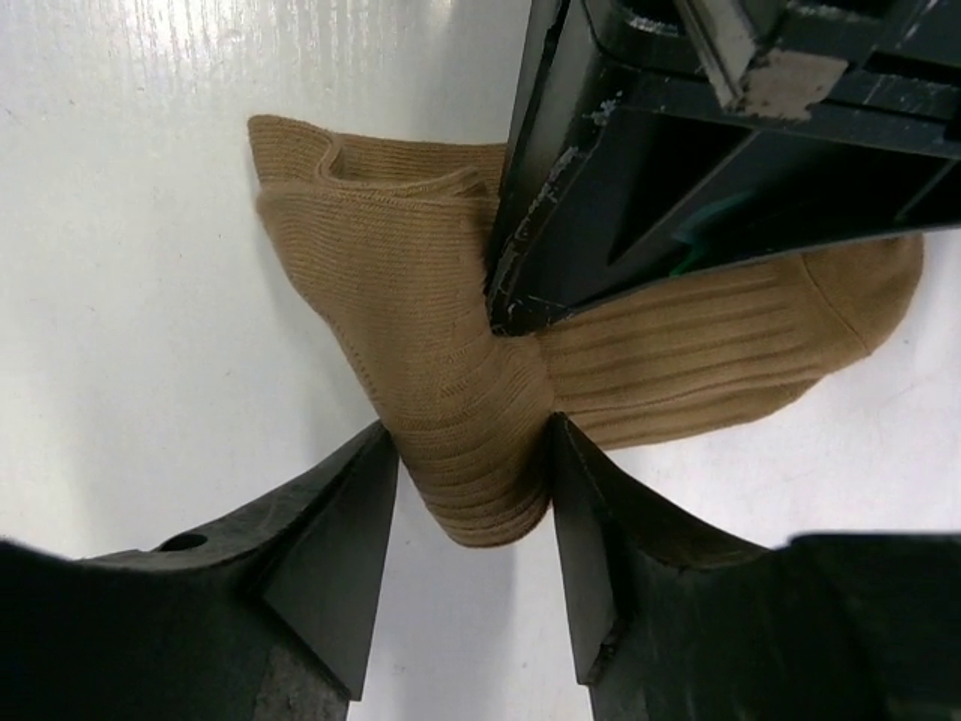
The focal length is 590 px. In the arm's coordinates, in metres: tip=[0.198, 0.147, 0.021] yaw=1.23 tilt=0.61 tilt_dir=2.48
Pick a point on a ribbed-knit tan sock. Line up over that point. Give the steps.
Ribbed-knit tan sock: at (379, 224)
Spot straight below the gripper: (471, 431)
Offset right in the picture ≈ -0.021 m
Offset up in the picture ≈ 0.053 m
Picture right, in the arm's axes = (cos(yaw), sin(yaw)) = (cos(1.23), sin(1.23)) = (0.334, 0.942)
Picture up, in the arm's axes = (-sin(yaw), cos(yaw)) = (-0.942, 0.334)
Move = offset right * picture right + offset up * picture up = -0.021 * (0.334, 0.942) + 0.053 * (-0.942, 0.334) = (-0.057, -0.002) m
Goal = tip + move = (0.198, 0.147) + (-0.057, -0.002) = (0.141, 0.145) m
Length of the move = sqrt((-0.057)^2 + (-0.002)^2) = 0.057 m
Lined up before moving (within 0.02 m)? 0.057 >= 0.02, so no
